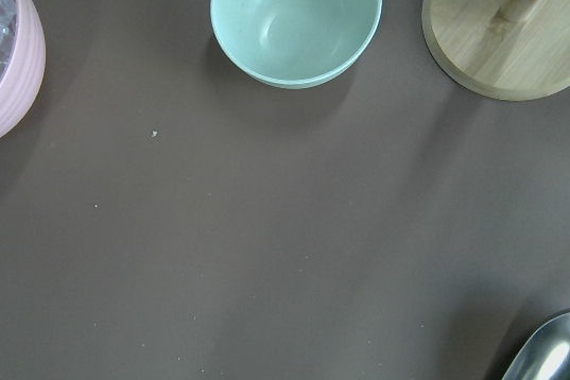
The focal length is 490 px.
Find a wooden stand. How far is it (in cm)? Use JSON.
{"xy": [516, 7], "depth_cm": 38.9}
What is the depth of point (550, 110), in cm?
40.5
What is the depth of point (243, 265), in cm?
41.3
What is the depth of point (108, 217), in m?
0.434
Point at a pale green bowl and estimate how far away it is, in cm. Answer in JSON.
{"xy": [296, 2], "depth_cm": 43.4}
